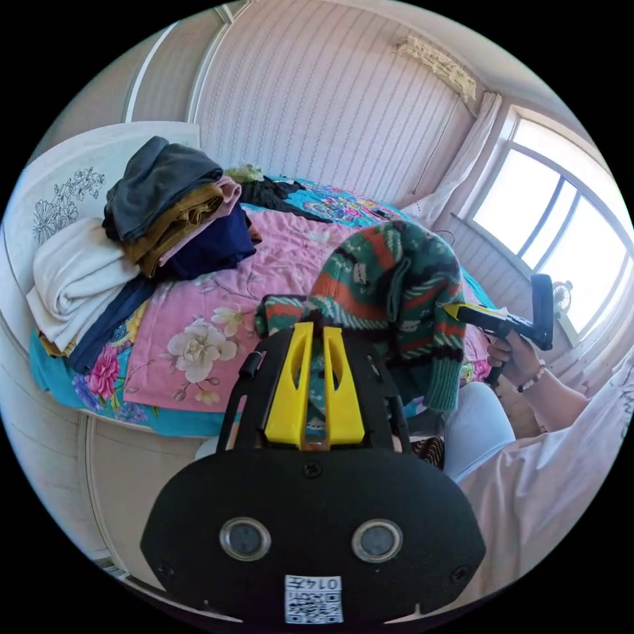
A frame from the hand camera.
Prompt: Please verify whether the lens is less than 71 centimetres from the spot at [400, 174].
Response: no

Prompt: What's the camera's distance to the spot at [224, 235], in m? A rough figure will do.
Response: 0.44 metres

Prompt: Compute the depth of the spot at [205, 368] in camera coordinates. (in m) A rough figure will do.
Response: 0.35 metres

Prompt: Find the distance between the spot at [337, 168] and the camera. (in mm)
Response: 1717 millimetres

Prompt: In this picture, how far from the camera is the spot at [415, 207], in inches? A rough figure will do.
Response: 77 inches

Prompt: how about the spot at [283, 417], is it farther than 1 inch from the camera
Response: yes

